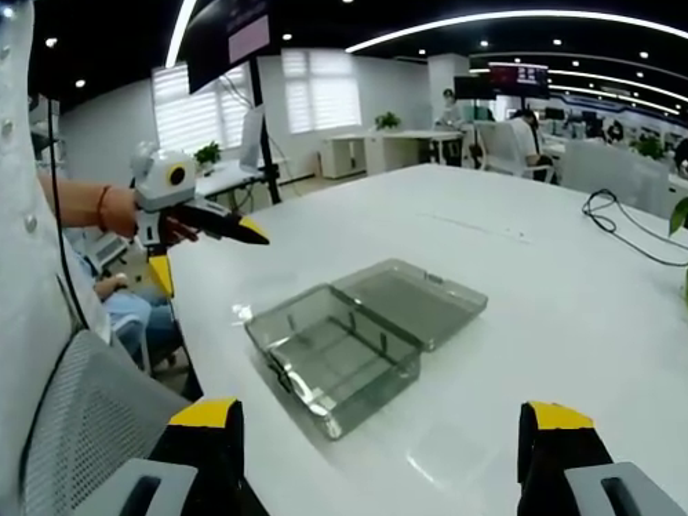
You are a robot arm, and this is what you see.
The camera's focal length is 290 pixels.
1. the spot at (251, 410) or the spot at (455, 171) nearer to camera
The spot at (251, 410)
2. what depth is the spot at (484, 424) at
19.9 cm
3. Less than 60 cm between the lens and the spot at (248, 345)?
Yes
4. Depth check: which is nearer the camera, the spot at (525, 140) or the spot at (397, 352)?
The spot at (397, 352)
